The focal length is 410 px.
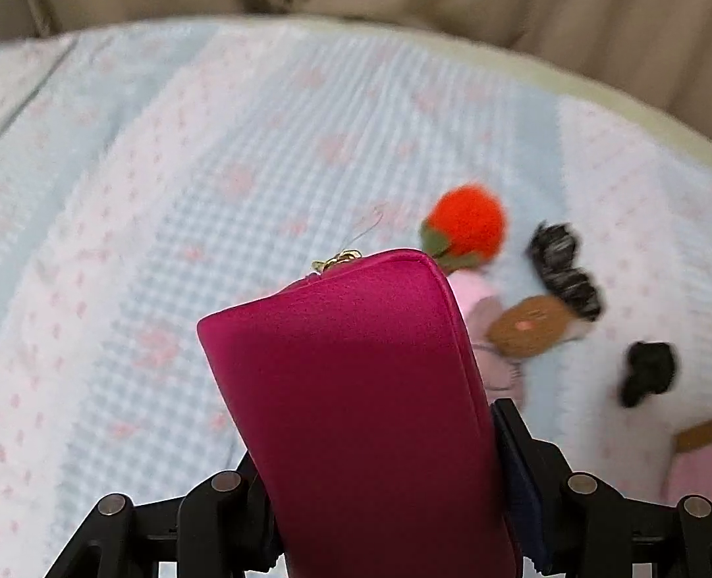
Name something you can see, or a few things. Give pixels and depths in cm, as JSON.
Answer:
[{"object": "pouch", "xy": [366, 447], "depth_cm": 8.4}]

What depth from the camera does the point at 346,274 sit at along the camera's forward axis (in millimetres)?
88

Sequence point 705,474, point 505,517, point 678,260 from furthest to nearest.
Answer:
point 678,260 > point 705,474 > point 505,517

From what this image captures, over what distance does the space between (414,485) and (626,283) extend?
0.37 metres

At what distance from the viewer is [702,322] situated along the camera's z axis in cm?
32.2

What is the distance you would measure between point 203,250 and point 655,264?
47.1cm

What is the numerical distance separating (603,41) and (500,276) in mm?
541

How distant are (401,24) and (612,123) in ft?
1.25

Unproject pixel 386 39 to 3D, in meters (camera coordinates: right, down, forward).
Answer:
(0.036, -0.380, 0.529)

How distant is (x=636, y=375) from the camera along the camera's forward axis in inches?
11.66

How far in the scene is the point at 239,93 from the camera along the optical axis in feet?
1.55

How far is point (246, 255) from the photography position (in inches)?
14.10

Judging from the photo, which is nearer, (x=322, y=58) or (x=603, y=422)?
(x=603, y=422)

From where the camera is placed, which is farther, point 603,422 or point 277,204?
point 277,204

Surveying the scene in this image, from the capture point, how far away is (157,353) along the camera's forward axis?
12.36 inches

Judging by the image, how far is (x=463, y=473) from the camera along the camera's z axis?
8.5 cm

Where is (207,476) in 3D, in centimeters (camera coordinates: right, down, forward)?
(-11.6, 13.7, 26.5)

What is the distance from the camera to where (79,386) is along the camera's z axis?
29.7 centimetres
